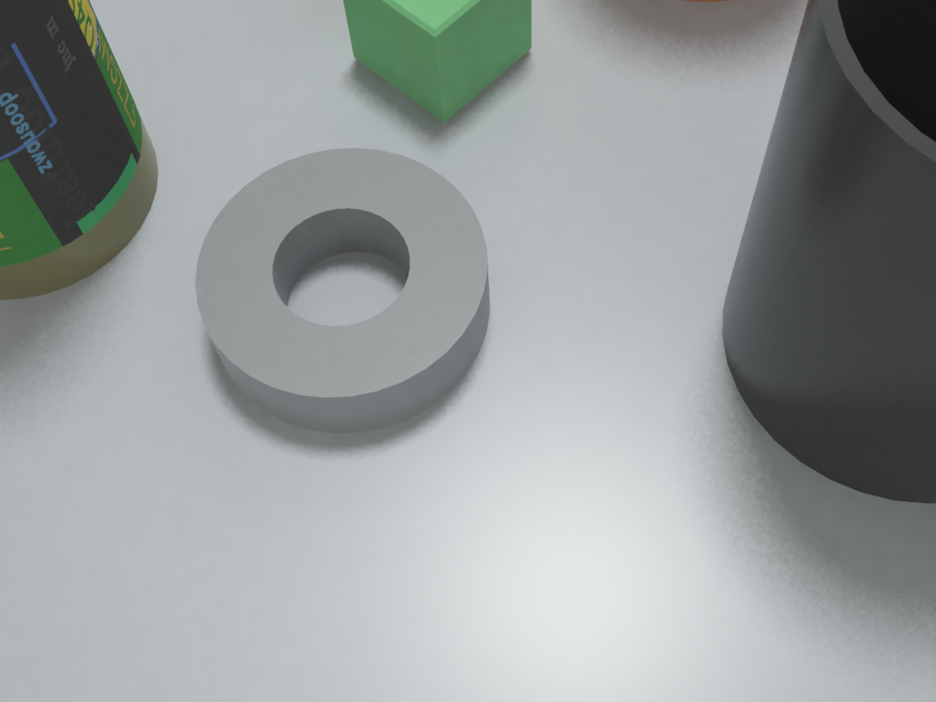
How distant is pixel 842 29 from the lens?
0.613ft

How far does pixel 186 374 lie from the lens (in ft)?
0.941

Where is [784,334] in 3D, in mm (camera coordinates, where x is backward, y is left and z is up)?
(-241, -64, 3)

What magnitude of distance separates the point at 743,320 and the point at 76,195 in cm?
15.5

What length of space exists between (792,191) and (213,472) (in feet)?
0.467

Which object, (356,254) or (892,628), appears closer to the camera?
(892,628)

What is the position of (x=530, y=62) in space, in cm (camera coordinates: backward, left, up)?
(-32.7, -1.7, 7.9)

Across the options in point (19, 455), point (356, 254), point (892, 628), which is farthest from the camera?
point (356, 254)

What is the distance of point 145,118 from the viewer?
0.324m

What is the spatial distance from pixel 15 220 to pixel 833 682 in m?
0.205

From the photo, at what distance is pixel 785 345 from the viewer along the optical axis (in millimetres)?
243

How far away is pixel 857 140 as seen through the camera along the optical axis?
0.186 metres

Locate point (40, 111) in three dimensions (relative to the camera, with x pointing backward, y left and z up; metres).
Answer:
(-0.255, 0.091, 0.051)

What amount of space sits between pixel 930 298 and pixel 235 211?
0.160 metres

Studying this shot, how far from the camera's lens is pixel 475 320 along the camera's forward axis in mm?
271

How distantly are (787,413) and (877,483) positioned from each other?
2.5 cm

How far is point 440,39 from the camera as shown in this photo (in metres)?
0.291

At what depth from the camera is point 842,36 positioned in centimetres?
18.6

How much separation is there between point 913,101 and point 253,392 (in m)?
0.162

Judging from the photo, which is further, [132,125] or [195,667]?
[132,125]

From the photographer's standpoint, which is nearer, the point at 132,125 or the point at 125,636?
the point at 125,636

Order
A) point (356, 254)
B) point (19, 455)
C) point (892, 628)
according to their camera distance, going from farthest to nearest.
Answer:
point (356, 254), point (19, 455), point (892, 628)

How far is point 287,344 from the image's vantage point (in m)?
0.268
